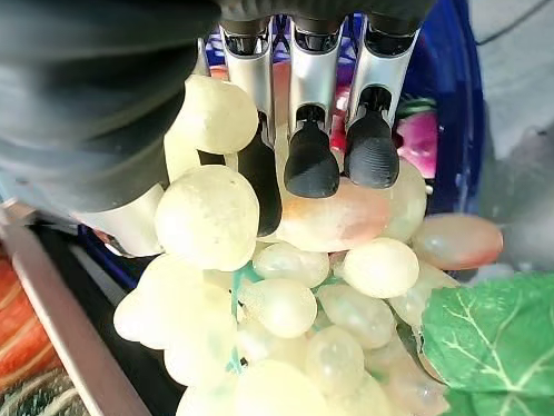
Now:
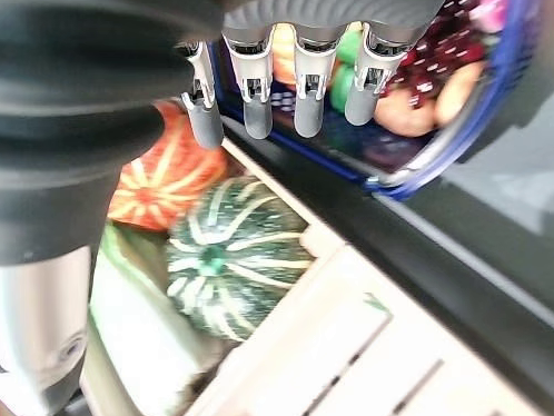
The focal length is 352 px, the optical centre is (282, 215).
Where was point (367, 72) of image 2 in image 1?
moved
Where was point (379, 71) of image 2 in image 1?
moved
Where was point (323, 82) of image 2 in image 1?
moved
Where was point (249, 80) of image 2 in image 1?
moved
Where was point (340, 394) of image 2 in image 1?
out of view
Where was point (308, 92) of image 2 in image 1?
moved
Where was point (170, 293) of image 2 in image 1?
out of view
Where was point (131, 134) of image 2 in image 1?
on the gripper
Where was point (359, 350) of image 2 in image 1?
out of view
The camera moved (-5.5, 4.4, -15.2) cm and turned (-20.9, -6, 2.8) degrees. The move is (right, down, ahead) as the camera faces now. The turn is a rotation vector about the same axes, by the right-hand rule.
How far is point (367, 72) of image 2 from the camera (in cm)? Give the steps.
Match in image 1: it moved, so can't triangulate
Depth ≈ 14.5 cm
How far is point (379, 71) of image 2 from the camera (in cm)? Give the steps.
Match in image 1: it moved, so can't triangulate
Depth ≈ 14.3 cm
